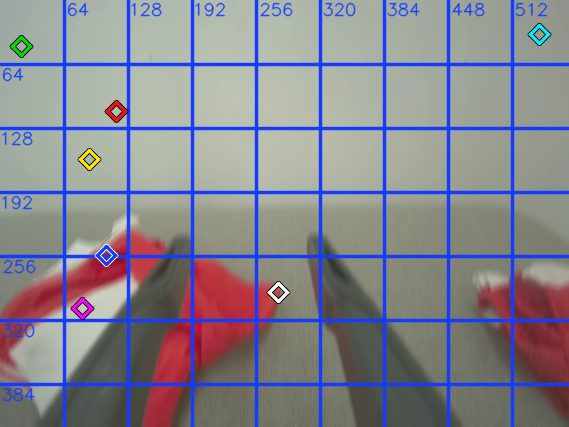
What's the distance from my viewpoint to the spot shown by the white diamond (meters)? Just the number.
0.284
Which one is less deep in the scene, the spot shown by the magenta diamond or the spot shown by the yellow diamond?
spot shown by the magenta diamond
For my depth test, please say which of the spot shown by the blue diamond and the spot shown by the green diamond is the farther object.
spot shown by the green diamond
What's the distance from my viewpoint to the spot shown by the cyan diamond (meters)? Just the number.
0.480
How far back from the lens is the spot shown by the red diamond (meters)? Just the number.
0.564
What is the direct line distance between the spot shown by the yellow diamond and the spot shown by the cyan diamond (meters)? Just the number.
0.879
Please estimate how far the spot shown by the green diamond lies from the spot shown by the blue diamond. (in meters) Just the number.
0.560
